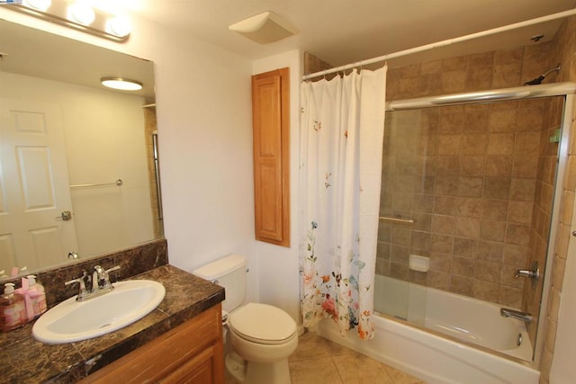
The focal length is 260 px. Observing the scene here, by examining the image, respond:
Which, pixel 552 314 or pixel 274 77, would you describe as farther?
pixel 274 77

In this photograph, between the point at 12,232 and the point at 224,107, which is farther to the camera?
the point at 224,107

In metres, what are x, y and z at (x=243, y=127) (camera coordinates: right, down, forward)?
(-0.37, -0.53, 2.16)

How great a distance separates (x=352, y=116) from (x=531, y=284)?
1.68 meters

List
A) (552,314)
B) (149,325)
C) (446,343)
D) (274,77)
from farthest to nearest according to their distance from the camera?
(274,77), (446,343), (552,314), (149,325)

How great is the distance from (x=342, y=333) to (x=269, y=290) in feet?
2.42

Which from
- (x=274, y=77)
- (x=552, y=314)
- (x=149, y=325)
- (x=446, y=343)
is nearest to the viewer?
(x=149, y=325)

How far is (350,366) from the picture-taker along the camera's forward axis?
6.33 ft

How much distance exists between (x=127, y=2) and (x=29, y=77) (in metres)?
0.59

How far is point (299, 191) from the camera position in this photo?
2.11 metres

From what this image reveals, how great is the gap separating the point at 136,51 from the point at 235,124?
786mm

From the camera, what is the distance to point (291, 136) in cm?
208

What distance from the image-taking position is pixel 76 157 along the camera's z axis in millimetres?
1309

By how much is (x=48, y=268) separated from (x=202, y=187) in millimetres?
914

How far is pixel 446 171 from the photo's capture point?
7.35 ft

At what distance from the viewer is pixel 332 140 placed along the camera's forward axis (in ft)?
6.34

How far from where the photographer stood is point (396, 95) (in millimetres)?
2445

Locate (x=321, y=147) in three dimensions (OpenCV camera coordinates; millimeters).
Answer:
(249, -333, 1943)

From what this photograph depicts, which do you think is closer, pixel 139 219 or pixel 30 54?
pixel 30 54

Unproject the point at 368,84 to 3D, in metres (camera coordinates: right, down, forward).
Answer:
(0.52, -0.69, 1.68)

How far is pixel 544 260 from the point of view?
1.50m

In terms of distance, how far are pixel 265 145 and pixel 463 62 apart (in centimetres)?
172

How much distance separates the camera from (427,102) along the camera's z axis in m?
1.54
